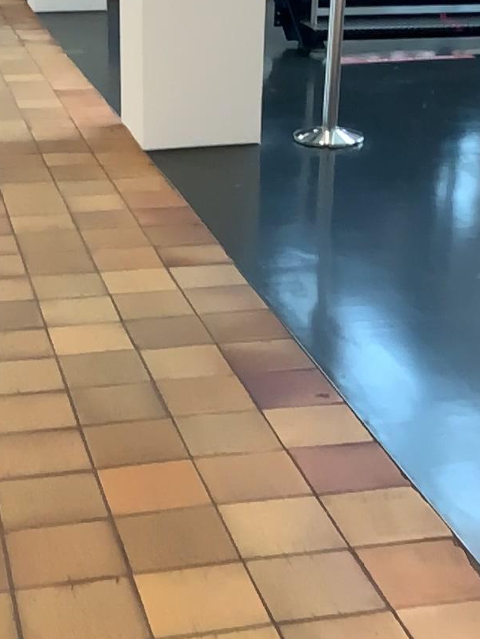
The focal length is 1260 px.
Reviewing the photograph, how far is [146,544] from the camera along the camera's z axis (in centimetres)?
275

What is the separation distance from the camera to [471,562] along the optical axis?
2.75m

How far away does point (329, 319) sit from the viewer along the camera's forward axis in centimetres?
405

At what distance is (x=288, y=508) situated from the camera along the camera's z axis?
9.58 feet

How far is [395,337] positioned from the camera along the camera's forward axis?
12.9 ft

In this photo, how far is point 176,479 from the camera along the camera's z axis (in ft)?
9.95

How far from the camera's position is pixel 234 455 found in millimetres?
3170

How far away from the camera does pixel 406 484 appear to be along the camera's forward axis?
3.07 m
